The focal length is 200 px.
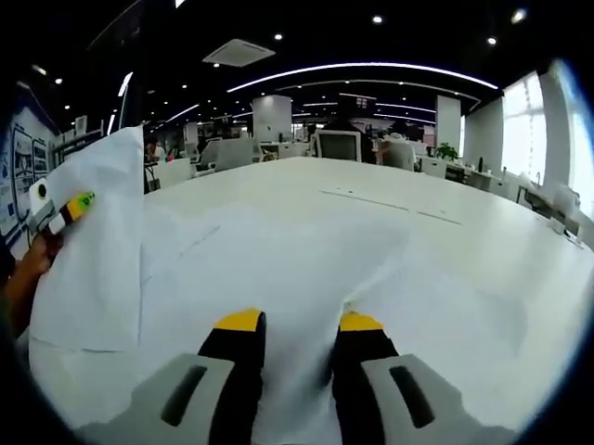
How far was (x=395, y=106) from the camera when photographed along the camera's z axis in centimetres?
461.9

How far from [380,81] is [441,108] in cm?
178.8

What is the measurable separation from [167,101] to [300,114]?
13.509ft

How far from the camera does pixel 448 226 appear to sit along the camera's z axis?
0.25 metres

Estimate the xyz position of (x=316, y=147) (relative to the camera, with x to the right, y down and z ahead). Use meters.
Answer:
(0.196, -0.779, 1.858)

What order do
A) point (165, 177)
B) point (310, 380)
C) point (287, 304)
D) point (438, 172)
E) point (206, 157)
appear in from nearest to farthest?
point (310, 380)
point (287, 304)
point (165, 177)
point (438, 172)
point (206, 157)

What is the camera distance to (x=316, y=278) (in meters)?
0.16

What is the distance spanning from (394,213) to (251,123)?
591.2 cm

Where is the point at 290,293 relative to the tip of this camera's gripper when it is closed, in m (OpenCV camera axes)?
(-0.016, -0.002, 0.017)

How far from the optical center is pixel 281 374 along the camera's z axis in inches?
3.29

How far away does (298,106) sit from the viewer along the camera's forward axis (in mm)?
5120

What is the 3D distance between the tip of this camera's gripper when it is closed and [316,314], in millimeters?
7

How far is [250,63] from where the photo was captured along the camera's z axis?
8.701 ft

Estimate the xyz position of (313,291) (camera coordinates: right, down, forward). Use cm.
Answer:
(1.2, 5.2, 14.6)

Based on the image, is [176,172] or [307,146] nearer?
[176,172]

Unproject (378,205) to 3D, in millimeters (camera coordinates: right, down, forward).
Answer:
(144, -35, 328)

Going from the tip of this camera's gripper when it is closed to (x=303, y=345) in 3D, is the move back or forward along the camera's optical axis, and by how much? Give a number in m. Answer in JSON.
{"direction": "back", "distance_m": 0.026}

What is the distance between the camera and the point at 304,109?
5.15 m

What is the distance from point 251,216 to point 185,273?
141 mm

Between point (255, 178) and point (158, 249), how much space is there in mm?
382

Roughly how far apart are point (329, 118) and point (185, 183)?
18.462 ft

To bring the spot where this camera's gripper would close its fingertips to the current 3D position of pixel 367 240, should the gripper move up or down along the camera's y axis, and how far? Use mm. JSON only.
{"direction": "up", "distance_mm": 37}

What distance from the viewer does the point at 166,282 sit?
14.5cm

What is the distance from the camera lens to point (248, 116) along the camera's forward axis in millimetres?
5087

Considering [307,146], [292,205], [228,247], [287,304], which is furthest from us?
[307,146]

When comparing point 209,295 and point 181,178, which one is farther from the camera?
point 181,178

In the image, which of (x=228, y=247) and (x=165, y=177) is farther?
(x=165, y=177)
